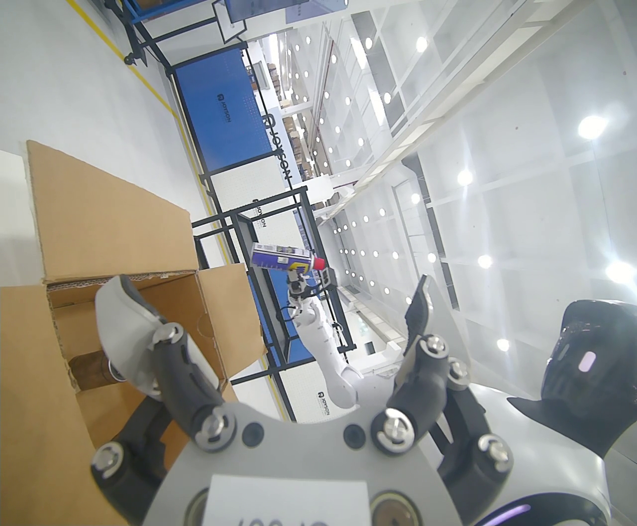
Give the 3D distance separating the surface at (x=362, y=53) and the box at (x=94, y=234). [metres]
6.27 meters

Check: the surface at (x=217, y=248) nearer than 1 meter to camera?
no

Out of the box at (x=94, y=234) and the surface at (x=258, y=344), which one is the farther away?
the surface at (x=258, y=344)

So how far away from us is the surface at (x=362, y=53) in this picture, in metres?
4.59 meters

